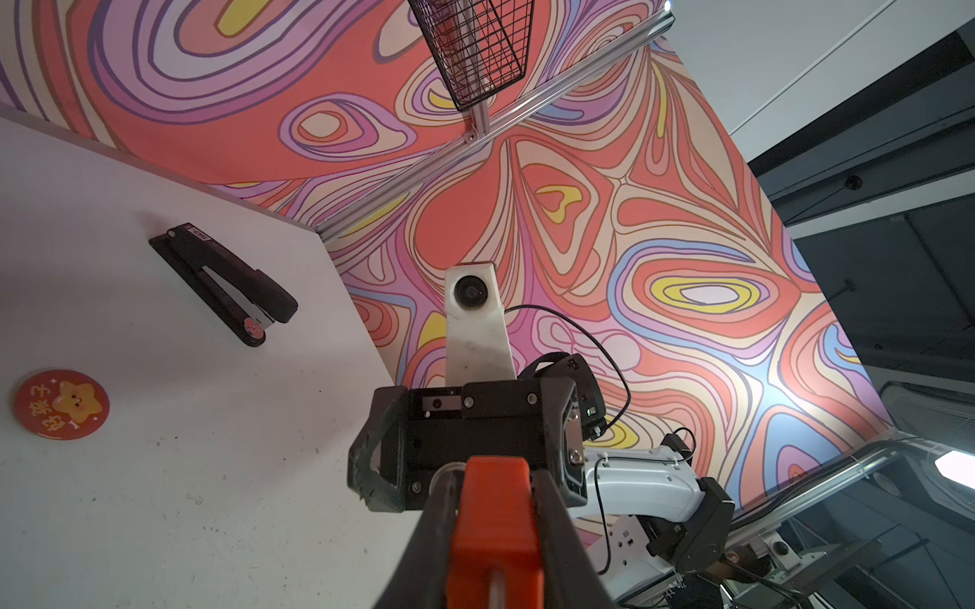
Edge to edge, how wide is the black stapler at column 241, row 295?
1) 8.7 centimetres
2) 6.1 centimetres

2

